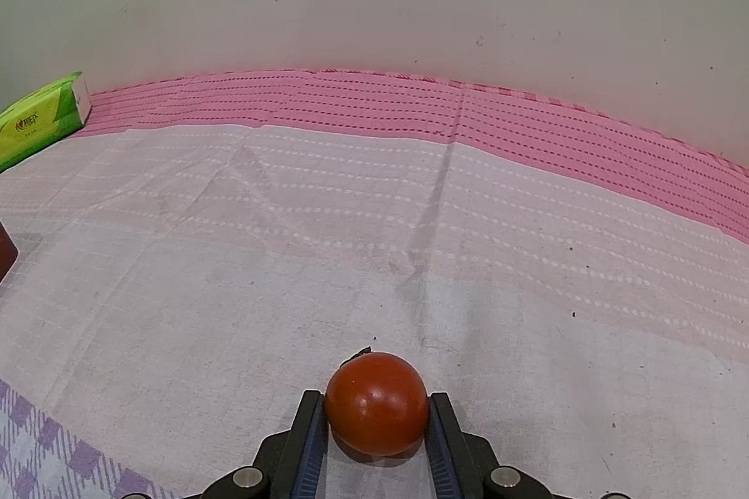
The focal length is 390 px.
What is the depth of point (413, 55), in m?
0.332
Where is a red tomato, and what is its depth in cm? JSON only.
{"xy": [374, 404], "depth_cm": 10.2}
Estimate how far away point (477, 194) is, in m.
0.210
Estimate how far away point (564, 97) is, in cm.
32.0
